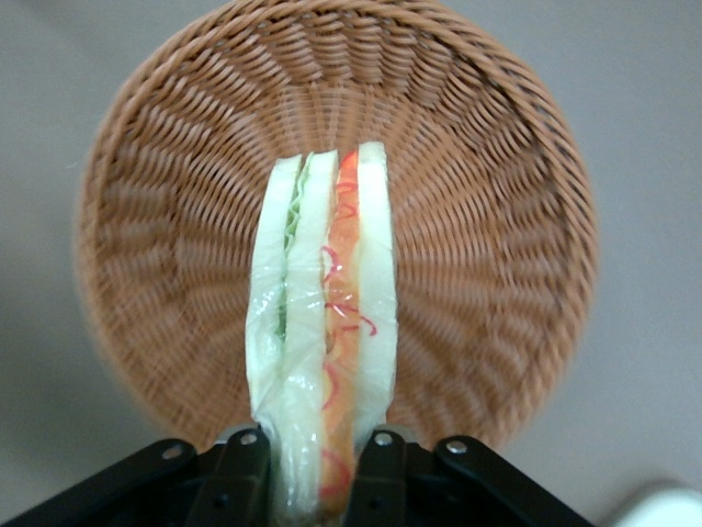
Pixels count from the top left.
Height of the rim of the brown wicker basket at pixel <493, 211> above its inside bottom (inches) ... 2 inches
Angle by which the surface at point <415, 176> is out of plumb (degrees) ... 87°
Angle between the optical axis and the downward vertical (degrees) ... 10°
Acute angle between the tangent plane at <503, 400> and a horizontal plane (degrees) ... 63°
